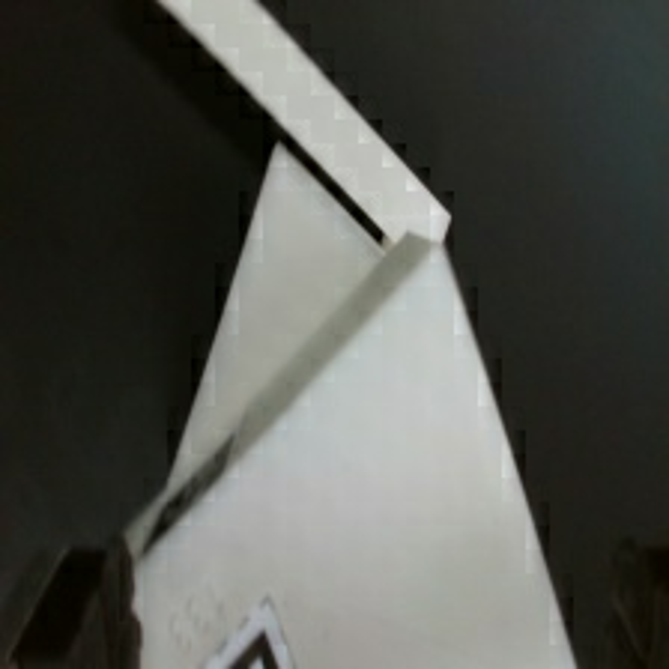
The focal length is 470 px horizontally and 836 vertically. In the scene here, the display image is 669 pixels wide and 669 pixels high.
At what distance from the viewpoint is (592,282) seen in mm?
269

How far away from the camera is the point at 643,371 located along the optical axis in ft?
0.91

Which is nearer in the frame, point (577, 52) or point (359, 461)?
point (359, 461)

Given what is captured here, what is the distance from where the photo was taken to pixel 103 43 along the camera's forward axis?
22.7 centimetres

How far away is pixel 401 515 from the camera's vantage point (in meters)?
0.09

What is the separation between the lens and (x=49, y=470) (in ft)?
0.81

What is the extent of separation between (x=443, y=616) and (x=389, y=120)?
0.18 m

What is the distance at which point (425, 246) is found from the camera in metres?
0.09

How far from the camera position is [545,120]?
255 mm

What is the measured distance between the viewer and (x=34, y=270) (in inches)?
9.28

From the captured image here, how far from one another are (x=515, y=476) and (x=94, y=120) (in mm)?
220

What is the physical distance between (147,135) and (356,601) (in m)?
0.19

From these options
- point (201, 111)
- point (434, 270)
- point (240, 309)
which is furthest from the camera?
point (201, 111)

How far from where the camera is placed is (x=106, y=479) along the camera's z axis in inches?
9.93

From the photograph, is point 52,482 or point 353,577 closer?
point 353,577

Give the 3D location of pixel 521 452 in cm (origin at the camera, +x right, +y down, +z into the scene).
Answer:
(10.6, 4.1, 27.7)

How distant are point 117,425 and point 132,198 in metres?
0.07

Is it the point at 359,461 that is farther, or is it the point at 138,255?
the point at 138,255

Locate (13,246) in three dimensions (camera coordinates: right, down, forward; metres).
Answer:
(-0.161, -0.023, 0.233)

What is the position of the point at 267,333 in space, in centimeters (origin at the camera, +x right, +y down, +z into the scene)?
(-1.8, 0.1, 11.6)

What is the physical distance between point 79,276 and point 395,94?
0.17 metres

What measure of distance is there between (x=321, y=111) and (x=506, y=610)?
0.15 meters

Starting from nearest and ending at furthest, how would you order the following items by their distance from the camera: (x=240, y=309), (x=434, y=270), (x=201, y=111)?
(x=434, y=270)
(x=240, y=309)
(x=201, y=111)
